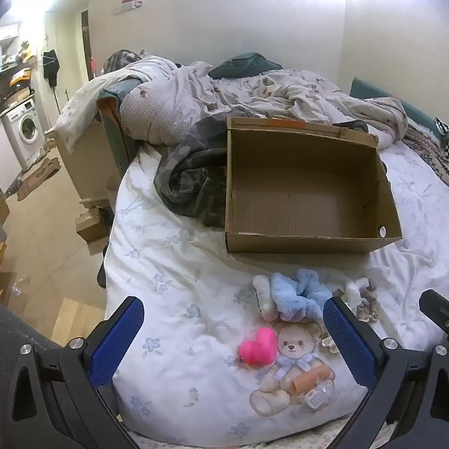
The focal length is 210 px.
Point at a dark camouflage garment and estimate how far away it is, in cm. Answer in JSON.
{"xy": [191, 176], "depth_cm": 39.0}
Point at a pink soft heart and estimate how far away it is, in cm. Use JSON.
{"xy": [259, 345], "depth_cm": 21.6}
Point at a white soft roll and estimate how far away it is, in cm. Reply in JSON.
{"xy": [264, 297], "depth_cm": 26.0}
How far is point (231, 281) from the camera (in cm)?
30.7
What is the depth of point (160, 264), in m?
0.319
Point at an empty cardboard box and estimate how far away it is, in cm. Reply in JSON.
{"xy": [305, 193], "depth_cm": 39.5}
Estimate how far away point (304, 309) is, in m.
0.245
